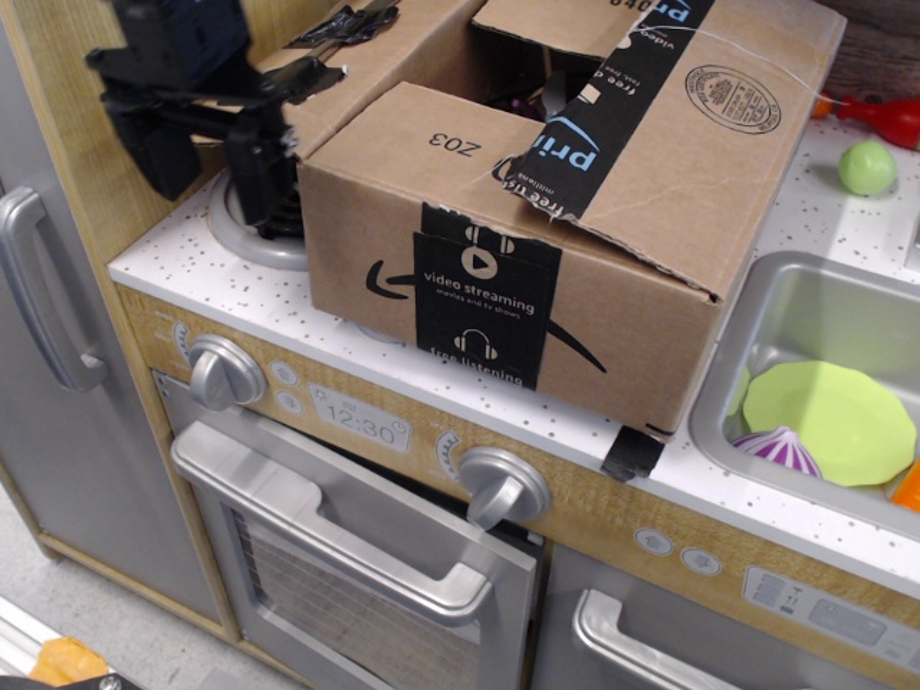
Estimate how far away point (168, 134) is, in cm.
41.2
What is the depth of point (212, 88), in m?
0.36
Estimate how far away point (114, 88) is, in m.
0.39
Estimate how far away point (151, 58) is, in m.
0.36
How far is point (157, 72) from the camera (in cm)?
36.1
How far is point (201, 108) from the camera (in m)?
0.39
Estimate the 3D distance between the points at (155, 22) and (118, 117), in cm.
6.4
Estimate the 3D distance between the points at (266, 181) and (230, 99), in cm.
4.9
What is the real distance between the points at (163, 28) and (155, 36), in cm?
0.7
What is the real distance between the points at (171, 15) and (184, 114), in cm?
5.3
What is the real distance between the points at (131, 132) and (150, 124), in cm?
1.0
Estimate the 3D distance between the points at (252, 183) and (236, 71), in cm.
4.7
